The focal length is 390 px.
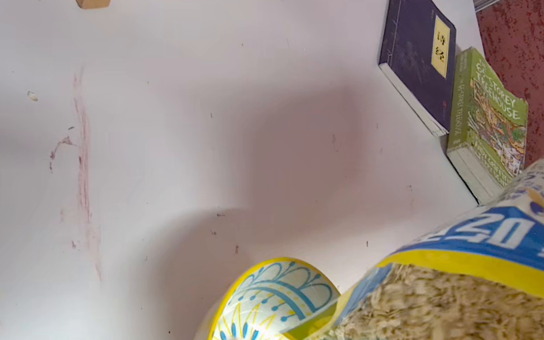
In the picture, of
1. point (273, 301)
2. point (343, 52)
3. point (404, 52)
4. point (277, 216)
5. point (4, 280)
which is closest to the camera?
point (4, 280)

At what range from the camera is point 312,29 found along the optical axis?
1.295 ft

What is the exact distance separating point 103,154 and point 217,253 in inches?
3.69

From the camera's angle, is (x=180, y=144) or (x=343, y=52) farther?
(x=343, y=52)

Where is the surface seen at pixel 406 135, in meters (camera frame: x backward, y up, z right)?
(-0.488, 0.035, 0.147)

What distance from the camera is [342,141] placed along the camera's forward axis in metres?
0.388

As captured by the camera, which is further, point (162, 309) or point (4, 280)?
point (162, 309)

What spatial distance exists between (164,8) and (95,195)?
137 mm

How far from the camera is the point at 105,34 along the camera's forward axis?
0.742ft

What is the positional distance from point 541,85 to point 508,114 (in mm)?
170

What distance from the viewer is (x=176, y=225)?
0.760ft

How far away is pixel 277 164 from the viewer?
0.313 meters

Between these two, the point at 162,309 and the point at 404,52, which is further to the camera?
the point at 404,52

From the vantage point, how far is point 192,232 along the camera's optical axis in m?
0.239

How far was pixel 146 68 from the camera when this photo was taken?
242 millimetres

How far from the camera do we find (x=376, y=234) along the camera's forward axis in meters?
0.394

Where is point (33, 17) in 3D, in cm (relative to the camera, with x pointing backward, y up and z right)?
(-19.5, 7.8, -12.9)

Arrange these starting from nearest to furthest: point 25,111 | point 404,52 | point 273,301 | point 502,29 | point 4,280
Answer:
point 4,280 < point 25,111 < point 273,301 < point 404,52 < point 502,29

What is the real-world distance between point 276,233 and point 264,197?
0.027 meters

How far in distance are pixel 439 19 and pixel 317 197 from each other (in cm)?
39.1

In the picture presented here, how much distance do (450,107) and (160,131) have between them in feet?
1.436

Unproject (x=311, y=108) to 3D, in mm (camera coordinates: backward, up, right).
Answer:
(-364, 50, 31)

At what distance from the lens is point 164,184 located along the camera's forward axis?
0.232 metres
